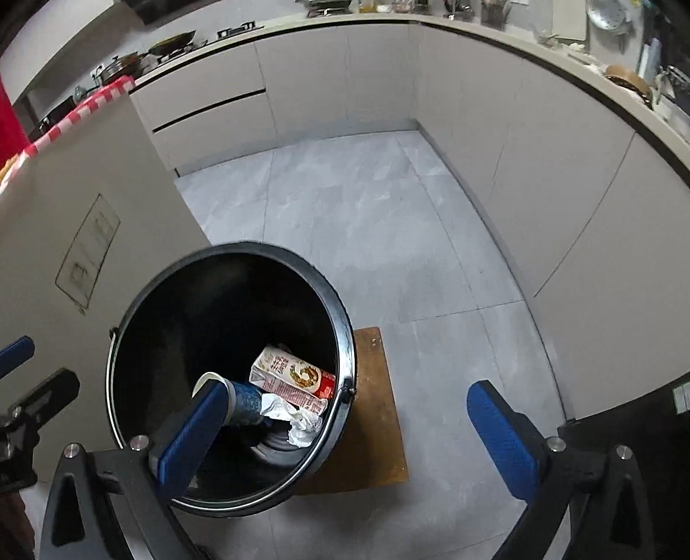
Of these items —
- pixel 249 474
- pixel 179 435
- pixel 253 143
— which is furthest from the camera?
pixel 253 143

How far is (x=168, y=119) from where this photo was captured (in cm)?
128.9

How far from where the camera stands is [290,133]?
1597mm

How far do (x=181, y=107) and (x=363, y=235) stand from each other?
4.465 ft

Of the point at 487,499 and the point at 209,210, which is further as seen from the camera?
the point at 209,210

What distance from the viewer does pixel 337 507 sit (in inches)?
24.26

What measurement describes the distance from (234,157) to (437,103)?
1.288 meters

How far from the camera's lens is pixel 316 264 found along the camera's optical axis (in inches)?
43.28

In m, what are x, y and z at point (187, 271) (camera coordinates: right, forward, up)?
(-0.163, 0.263, 0.011)

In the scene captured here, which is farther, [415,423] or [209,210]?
[209,210]

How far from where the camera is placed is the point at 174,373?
285 millimetres

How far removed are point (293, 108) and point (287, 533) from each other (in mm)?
1976

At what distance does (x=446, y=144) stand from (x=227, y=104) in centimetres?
124.7

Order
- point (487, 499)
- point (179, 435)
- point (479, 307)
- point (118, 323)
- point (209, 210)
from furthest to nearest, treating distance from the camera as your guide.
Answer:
1. point (209, 210)
2. point (479, 307)
3. point (487, 499)
4. point (118, 323)
5. point (179, 435)

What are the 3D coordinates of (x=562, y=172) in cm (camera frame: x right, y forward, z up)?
(57.8, 55.5, 30.1)

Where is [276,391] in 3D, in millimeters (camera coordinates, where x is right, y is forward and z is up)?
(-90, 344, -145)

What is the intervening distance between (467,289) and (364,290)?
1.249 ft

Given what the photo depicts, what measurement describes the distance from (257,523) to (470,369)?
837 millimetres

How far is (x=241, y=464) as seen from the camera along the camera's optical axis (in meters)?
0.285

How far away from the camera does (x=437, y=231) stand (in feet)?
3.749

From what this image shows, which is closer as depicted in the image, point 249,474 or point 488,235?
point 249,474

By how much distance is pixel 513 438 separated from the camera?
6.5 cm

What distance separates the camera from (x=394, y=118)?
158.0 cm
